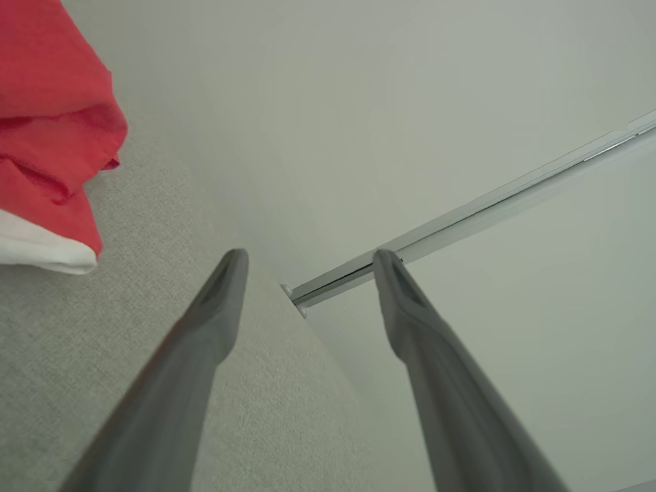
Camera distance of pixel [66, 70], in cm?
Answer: Pixel [66, 70] lies at roughly 15.4 centimetres from the camera.
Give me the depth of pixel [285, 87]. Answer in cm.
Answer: Pixel [285, 87] sits 60.9 centimetres from the camera.
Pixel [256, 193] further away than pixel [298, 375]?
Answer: yes
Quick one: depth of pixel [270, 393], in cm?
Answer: The camera is separated from pixel [270, 393] by 31.6 centimetres.
